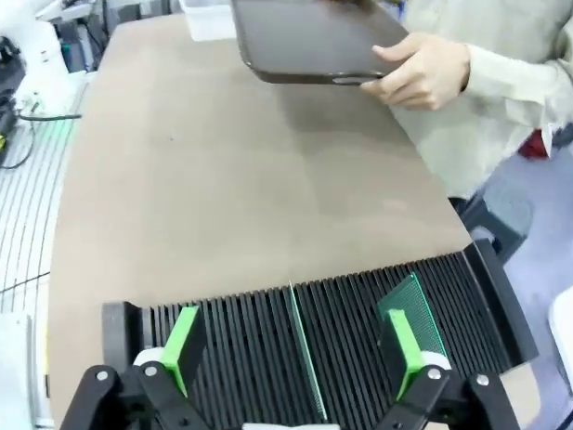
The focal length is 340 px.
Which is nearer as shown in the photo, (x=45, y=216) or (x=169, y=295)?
(x=169, y=295)

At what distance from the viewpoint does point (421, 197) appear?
19.11 inches

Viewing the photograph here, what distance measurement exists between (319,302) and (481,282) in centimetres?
22.0

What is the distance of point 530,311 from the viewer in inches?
52.74

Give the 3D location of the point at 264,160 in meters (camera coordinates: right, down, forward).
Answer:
(-0.034, -0.083, 0.500)

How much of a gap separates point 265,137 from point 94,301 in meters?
0.355

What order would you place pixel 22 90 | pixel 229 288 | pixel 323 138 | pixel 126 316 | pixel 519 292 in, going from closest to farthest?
pixel 126 316
pixel 229 288
pixel 323 138
pixel 22 90
pixel 519 292

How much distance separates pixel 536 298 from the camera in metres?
1.383

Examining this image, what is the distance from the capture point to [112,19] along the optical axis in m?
1.465

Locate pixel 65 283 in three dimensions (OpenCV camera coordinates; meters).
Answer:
(-0.284, 0.086, 0.353)

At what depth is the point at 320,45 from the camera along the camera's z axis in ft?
1.350

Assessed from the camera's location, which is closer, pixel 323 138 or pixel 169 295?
pixel 169 295

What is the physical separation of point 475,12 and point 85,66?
216.9cm

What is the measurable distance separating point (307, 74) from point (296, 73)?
12 millimetres

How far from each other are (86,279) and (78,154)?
244mm

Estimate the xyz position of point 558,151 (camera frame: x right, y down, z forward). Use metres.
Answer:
(2.475, -0.599, 2.253)

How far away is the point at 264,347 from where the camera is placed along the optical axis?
32.2 cm

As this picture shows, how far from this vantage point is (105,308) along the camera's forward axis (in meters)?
0.298

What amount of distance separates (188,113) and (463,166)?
0.511 meters

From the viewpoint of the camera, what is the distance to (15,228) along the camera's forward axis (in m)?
0.534

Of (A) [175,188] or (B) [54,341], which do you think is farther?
(A) [175,188]

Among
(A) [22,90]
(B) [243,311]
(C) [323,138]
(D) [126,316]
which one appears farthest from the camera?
(A) [22,90]

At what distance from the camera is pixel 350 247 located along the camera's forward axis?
42.1 cm
